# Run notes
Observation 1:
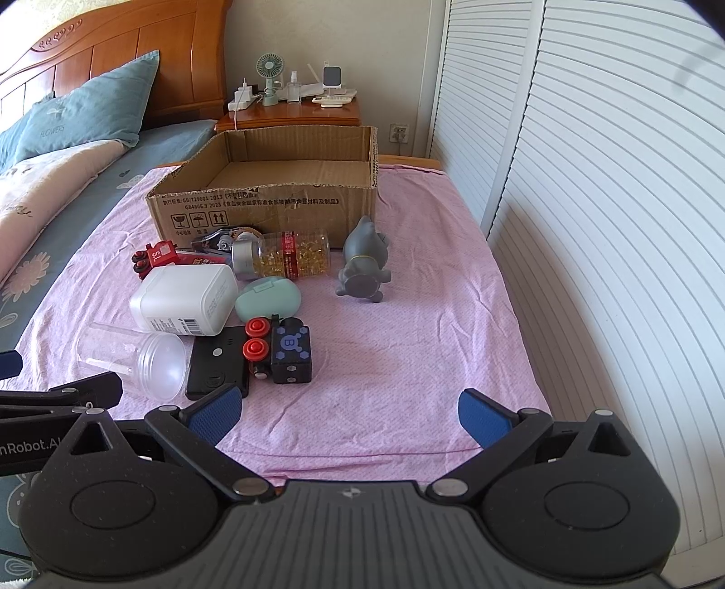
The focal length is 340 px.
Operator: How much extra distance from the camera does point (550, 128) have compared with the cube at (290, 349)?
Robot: 21.0 cm
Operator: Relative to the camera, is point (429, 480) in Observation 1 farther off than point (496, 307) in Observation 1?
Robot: no
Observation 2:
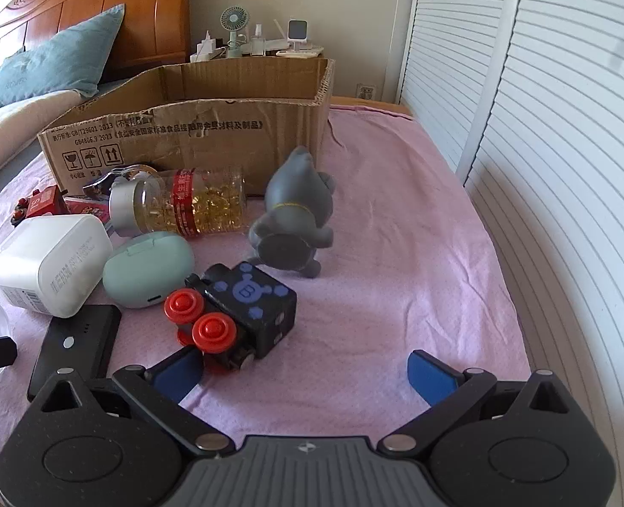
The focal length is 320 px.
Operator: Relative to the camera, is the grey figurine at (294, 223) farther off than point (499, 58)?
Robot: no
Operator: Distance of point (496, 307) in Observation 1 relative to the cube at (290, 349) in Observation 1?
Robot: 19.7 cm
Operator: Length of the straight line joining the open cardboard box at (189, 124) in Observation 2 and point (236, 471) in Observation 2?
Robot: 20.7 cm
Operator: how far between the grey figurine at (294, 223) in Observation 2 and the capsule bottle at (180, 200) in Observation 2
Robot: 7.5 cm
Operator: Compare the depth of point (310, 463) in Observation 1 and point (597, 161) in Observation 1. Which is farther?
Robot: point (597, 161) in Observation 1
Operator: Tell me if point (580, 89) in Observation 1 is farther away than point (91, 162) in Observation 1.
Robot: no
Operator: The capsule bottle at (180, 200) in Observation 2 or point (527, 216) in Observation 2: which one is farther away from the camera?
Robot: point (527, 216) in Observation 2
